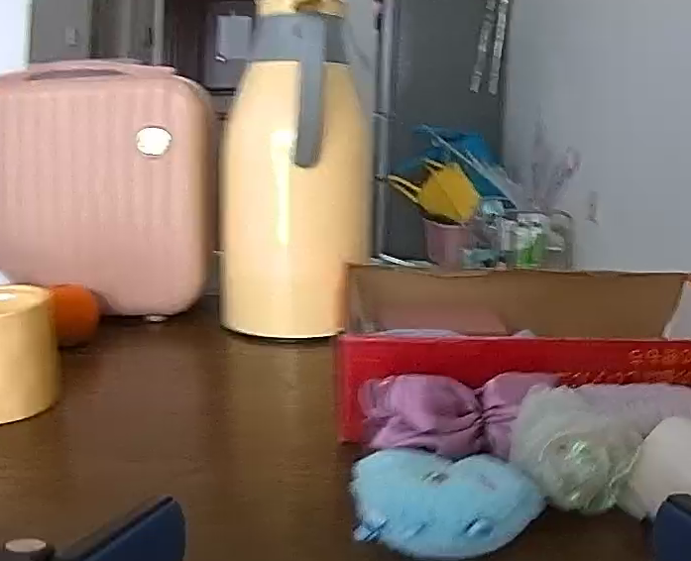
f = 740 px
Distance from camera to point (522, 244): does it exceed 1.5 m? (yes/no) yes
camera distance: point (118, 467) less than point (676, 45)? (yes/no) yes
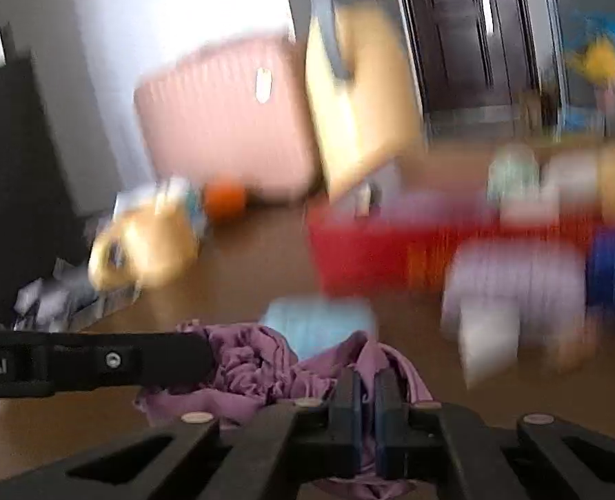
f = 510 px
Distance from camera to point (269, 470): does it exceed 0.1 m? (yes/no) no
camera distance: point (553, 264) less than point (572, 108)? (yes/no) yes
